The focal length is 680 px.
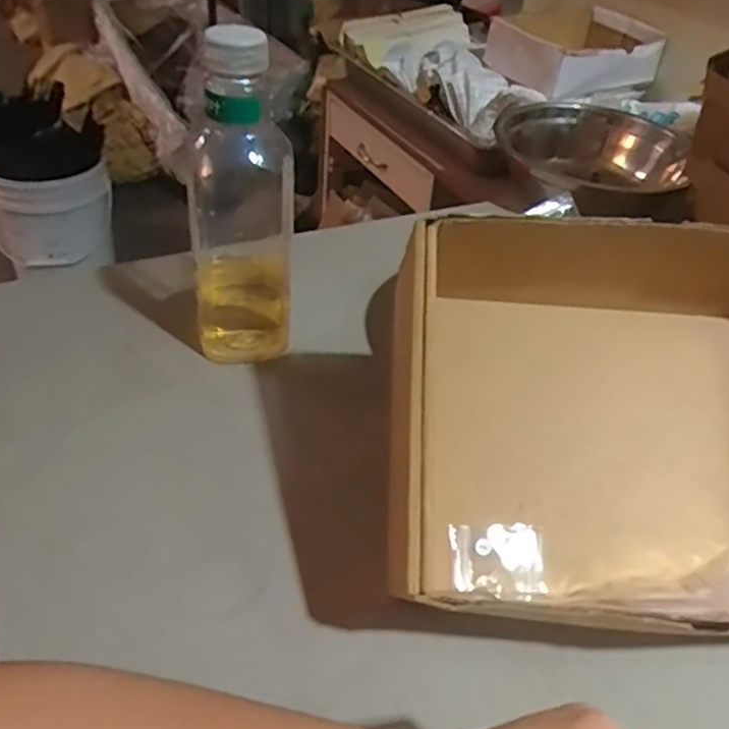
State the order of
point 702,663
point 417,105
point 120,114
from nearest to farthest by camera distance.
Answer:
point 702,663
point 417,105
point 120,114

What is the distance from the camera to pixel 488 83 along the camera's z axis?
0.96 metres

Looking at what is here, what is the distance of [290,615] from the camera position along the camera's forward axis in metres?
0.41

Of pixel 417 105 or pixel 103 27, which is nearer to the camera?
pixel 417 105

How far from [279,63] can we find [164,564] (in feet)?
5.36

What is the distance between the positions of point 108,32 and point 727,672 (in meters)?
2.35

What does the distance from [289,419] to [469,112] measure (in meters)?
0.65

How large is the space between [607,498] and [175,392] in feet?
1.08

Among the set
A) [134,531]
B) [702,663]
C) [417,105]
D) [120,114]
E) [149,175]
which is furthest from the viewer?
[149,175]

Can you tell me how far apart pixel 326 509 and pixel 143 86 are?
5.810 feet

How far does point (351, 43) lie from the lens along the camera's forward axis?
45.98 inches

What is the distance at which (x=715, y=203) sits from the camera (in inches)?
27.02

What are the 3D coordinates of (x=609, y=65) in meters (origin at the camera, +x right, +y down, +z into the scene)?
(0.336, -0.410, 0.928)

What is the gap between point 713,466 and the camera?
17.64 inches

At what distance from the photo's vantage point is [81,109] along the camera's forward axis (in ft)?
6.87

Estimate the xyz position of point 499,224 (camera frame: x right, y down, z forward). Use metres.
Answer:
(0.079, -0.082, 0.396)

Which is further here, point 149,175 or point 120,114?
point 149,175

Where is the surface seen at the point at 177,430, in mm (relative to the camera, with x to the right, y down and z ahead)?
(-138, 48, 508)

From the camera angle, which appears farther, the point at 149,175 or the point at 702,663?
the point at 149,175

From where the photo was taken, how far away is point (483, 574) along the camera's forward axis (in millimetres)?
421

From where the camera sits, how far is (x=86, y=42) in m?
2.27

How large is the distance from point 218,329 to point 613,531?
34.0 centimetres

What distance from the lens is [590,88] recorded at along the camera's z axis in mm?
947
